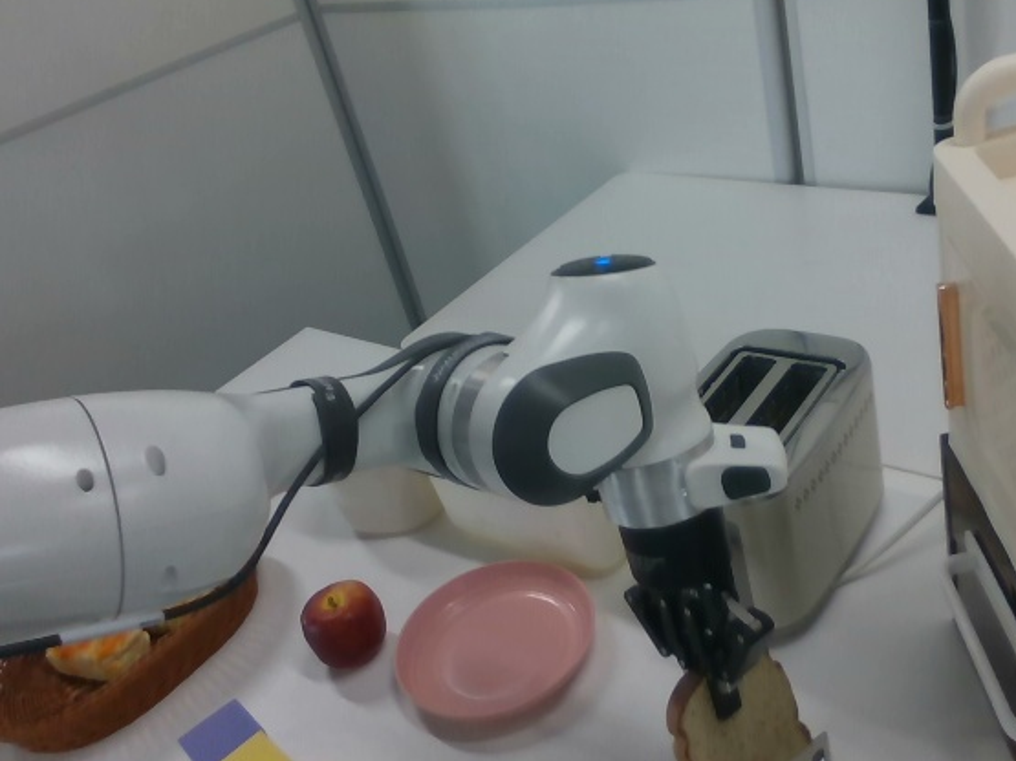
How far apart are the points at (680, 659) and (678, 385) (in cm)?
23.6
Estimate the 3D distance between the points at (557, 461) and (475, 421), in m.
0.055
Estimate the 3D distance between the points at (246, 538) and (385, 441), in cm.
18.6
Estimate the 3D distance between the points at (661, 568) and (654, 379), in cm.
14.0
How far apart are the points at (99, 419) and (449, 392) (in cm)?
22.4
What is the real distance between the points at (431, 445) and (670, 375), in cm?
15.8
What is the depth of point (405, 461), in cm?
73.0
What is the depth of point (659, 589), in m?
0.764
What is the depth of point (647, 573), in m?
0.765
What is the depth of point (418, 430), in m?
0.707
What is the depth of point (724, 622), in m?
0.776
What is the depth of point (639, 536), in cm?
75.8
